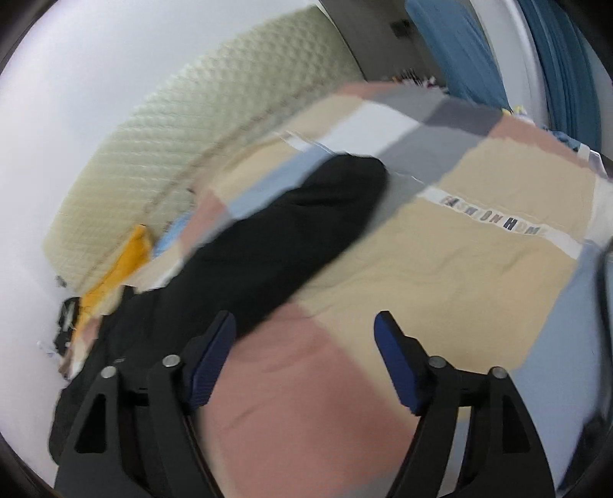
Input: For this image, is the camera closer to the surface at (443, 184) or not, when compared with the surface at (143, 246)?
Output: Yes
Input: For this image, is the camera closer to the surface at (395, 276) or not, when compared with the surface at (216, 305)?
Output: Yes
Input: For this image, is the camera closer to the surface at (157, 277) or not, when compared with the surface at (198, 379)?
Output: No
